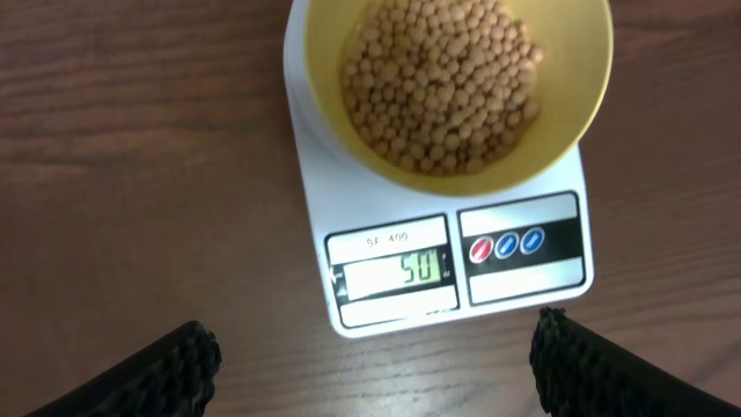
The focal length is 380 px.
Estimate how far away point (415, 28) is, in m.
0.179
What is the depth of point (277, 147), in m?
0.226
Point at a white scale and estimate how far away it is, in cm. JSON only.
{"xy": [431, 258], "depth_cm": 20.7}
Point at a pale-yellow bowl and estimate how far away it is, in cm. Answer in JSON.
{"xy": [570, 23], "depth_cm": 15.9}
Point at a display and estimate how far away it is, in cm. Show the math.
Pixel: (408, 270)
Edge pixels: (346, 283), (437, 263)
Apparent span = √((437 − 346)² + (283 − 263)²) = 93 px
Real span ≈ 5.2 cm
Depth = focal length × real span / apparent span = 380 × 5.2 / 93 = 21.2 cm
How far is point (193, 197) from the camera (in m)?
0.225
